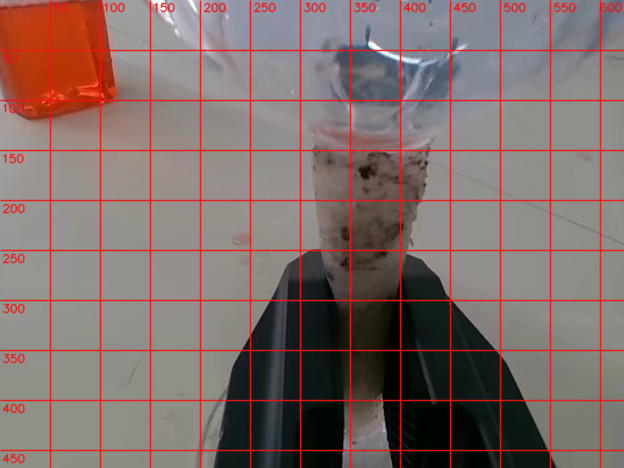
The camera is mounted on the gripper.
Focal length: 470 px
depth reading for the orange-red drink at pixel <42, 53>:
0.23 m
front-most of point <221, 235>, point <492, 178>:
point <221, 235>
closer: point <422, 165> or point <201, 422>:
point <422, 165>
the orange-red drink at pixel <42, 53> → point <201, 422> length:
0.21 m
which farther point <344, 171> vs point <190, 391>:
point <190, 391>
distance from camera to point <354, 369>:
0.08 m
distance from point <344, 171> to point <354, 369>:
0.03 m
